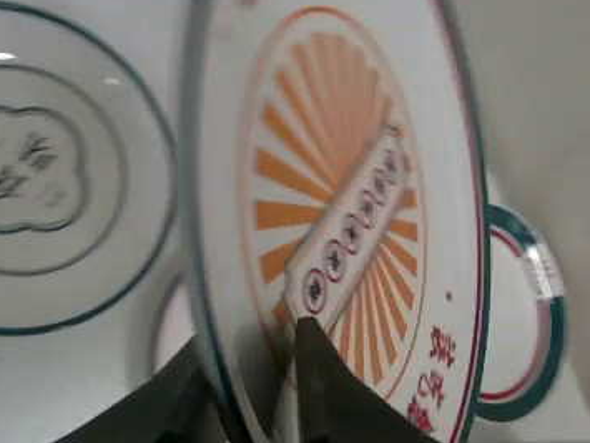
How far into the scene is the point at (x=584, y=184), counting from the camera?
~0.531 m
camera distance: the point at (x=507, y=311) less than the point at (x=177, y=422)?
no
camera to the point at (x=308, y=163) distance pls
~0.145 m
Where along the depth axis is the point at (x=24, y=412), counting from the camera?
~0.337 m
Has the point at (x=535, y=264) got more than 0.3 m of space between it and the camera?
yes
How far from the camera would you say the point at (x=167, y=97) is?
~0.415 m
